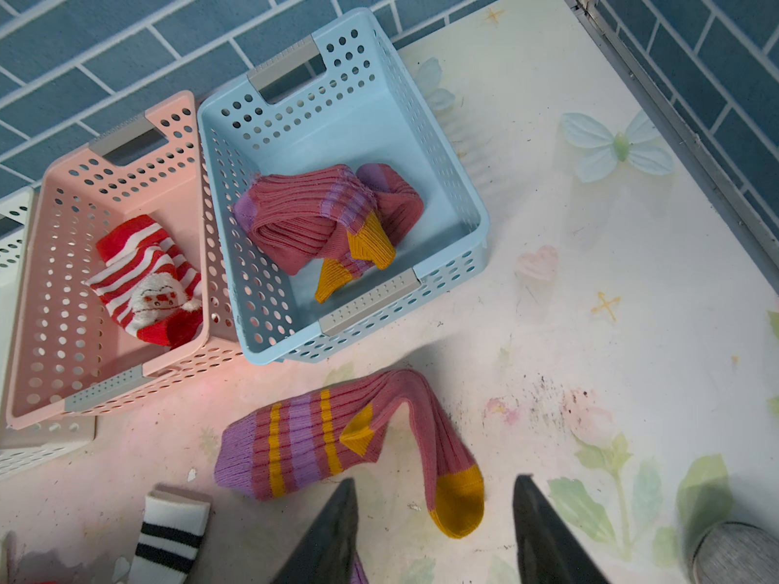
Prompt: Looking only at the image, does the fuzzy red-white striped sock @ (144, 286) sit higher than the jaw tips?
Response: yep

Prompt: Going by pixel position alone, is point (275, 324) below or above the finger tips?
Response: above

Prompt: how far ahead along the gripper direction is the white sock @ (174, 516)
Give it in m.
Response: 0.131 meters

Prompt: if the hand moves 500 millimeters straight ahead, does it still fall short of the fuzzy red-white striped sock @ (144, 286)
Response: nope

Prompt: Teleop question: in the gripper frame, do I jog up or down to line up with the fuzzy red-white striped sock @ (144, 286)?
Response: down

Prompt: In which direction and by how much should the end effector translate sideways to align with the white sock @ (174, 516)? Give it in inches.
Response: 9.6 inches to the left

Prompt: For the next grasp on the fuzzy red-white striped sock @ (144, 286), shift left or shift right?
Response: left

